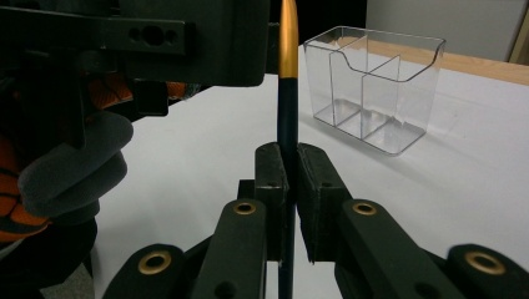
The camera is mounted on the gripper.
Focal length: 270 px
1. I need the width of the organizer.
13.3 cm
